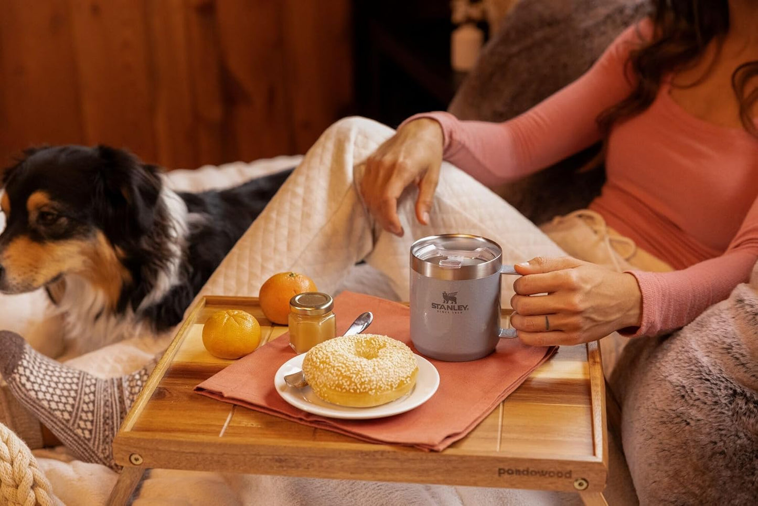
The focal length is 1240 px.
> Could you tell me the width of the stainless steel mug at (457, 296) in centimeters?
8.5cm
> How long is the sesame bagel in centimeters?
10.5cm
> Report the depth value at the white plate. Answer in centimeters.
111.4cm
> Ignoring perspective, which is bigger, the stainless steel mug at (457, 296) or the white plate?
the white plate
